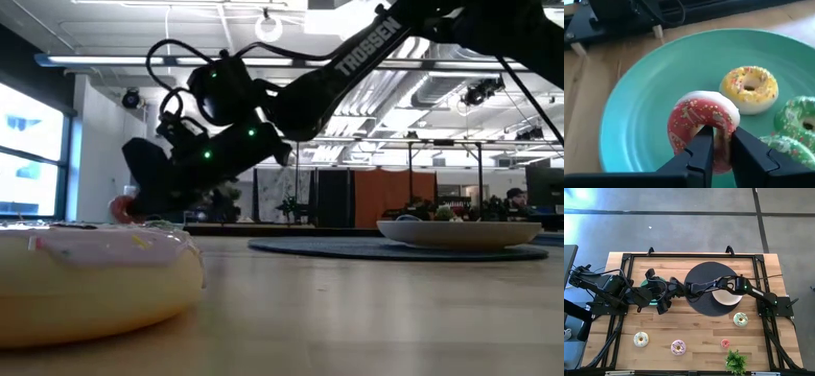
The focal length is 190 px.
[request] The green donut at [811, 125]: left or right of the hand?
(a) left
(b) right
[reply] b
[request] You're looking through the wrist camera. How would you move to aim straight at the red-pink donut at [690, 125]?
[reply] 1.9 cm to the left, 0.8 cm up
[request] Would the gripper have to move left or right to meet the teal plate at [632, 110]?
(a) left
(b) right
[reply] a
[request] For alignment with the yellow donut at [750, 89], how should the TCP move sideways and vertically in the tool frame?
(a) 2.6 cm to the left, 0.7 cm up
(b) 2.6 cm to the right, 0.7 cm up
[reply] b
